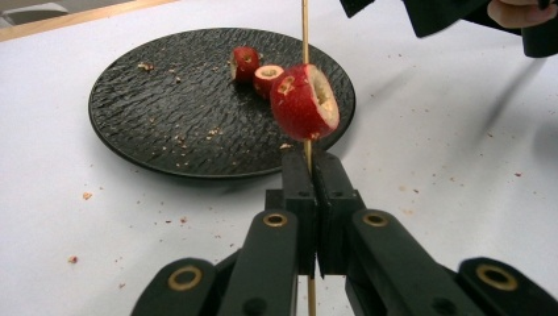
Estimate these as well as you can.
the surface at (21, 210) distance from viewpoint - 169 millimetres
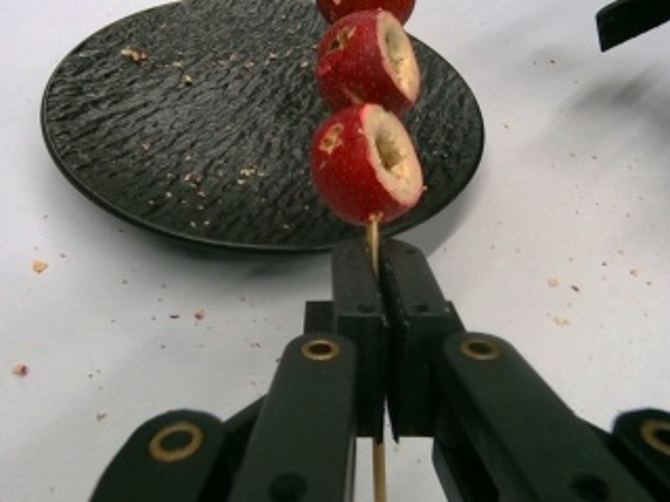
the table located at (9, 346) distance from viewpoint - 149 millimetres
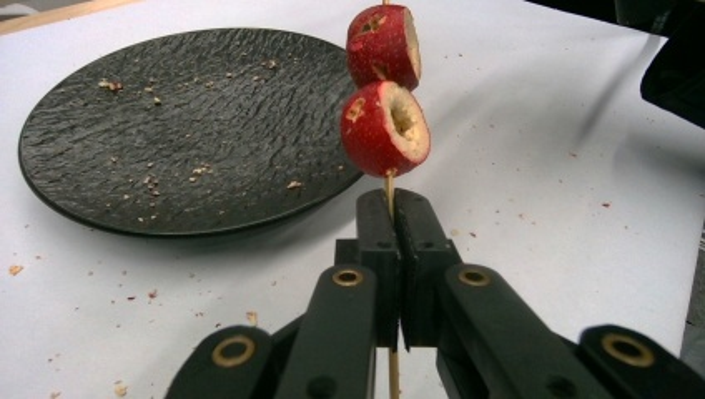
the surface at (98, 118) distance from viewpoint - 214 millimetres
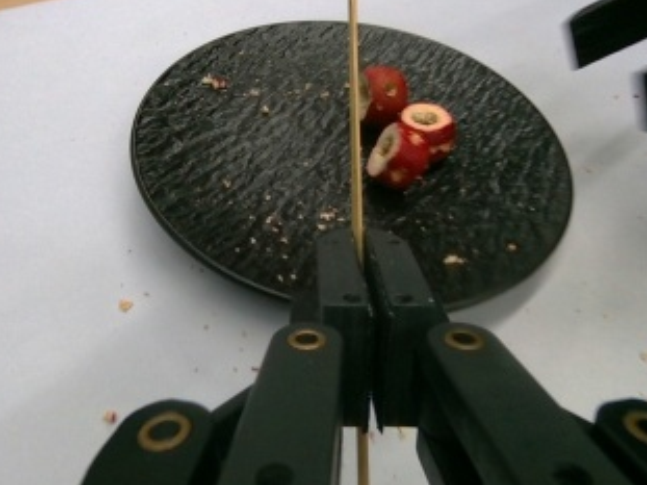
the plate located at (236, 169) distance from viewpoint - 207 millimetres
